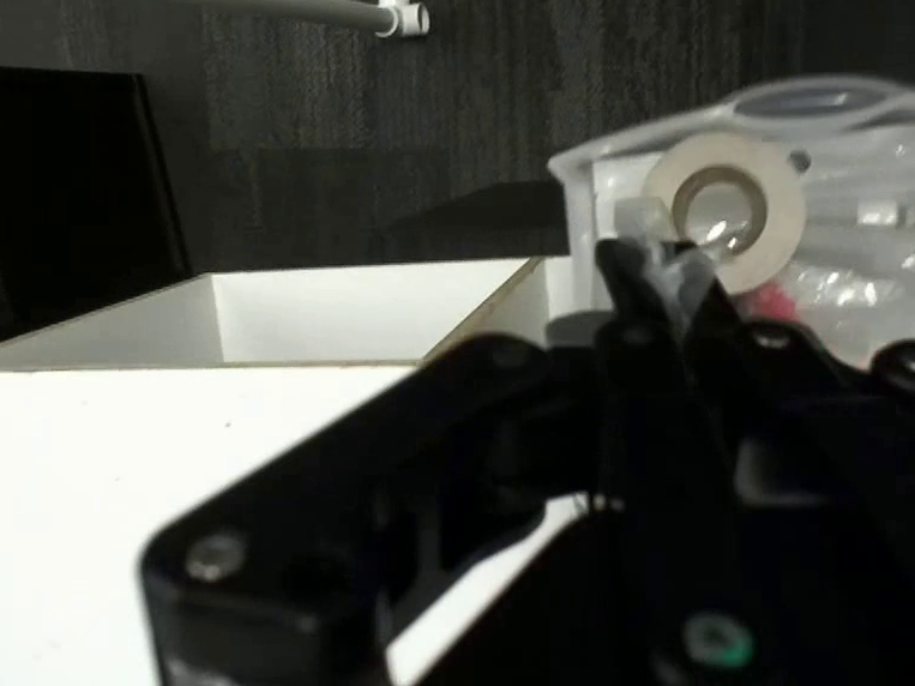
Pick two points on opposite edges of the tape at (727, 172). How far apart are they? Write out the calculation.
Physical span ≈ 5.3 cm
Edges: (686, 139), (790, 259)
Apparent span = √((790 − 686)² + (259 − 139)²) = 159 px
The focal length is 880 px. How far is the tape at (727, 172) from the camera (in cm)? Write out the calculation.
Distance from the camera = focal length × physical span ÷ apparent span = 880 × 5.3 ÷ 159 = 29.3 cm
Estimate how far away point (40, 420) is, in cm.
47.4
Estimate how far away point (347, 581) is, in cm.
8.5
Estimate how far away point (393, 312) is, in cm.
72.9
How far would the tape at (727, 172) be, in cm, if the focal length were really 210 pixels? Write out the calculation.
Distance from the camera = focal length × physical span ÷ apparent span = 210 × 5.3 ÷ 159 = 7.0 cm
